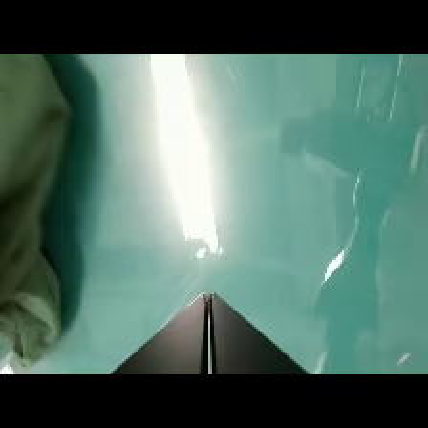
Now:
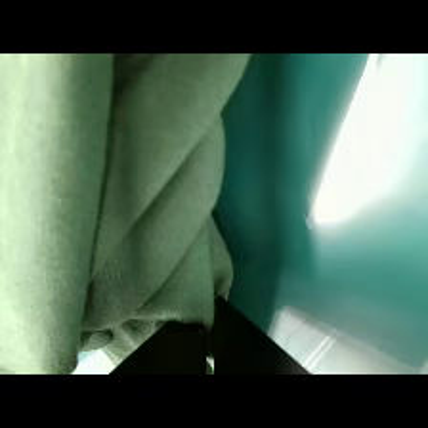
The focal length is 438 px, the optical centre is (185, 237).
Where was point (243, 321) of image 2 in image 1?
on the gripper
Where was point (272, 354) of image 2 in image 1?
on the gripper
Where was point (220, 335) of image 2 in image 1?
on the gripper
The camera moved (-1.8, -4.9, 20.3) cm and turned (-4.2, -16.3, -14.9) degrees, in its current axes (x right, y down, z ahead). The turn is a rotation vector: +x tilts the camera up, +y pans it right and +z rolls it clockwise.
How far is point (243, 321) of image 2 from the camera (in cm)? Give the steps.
In image 1: it moves with the camera, so can't triangulate
Estimated depth ~ 13.7 cm
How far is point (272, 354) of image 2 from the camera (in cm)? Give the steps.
In image 1: it moves with the camera, so can't triangulate
Estimated depth ~ 11.4 cm
